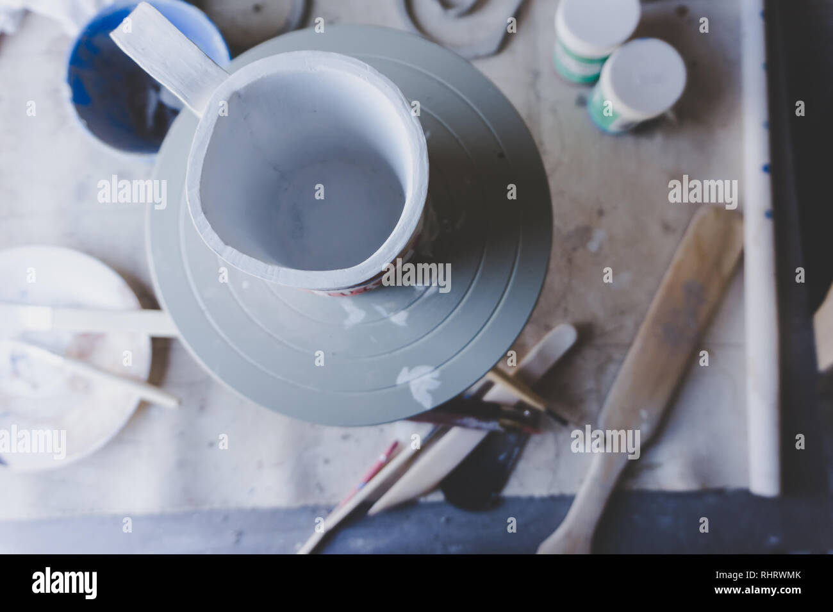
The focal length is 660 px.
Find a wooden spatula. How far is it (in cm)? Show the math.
Position in the image: (655, 362)
Edge pixels: (563, 552), (728, 212)
Apparent size = sqrt((728 - 563)^2 + (552 - 212)^2) = 378 px
Real size ≈ 25.2 cm
Depth = focal length * real size / apparent size = 660 * 25.2 / 378 = 44.0 cm
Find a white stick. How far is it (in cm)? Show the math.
Position in the image: (467, 436)
Edge pixels: (369, 514), (574, 328)
Apparent size = sqrt((574 - 369)^2 + (514 - 328)^2) = 277 px
Real size ≈ 18.3 cm
Depth = focal length * real size / apparent size = 660 * 18.3 / 277 = 43.6 cm
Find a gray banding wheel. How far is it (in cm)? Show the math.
Position in the image: (394, 316)
Edge pixels: (221, 379), (530, 136)
Apparent size = sqrt((530 - 221)^2 + (379 - 136)^2) = 393 px
Real size ≈ 18.3 cm
Depth = focal length * real size / apparent size = 660 * 18.3 / 393 = 30.7 cm
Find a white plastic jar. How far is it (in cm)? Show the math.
Position in the image: (637, 85)
Edge pixels: (594, 122), (675, 49)
Apparent size = sqrt((675 - 594)^2 + (122 - 49)^2) = 109 px
Real size ≈ 6.9 cm
Depth = focal length * real size / apparent size = 660 * 6.9 / 109 = 41.8 cm
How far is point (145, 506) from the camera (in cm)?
44.7
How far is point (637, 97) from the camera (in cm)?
41.3
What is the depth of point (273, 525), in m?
0.45
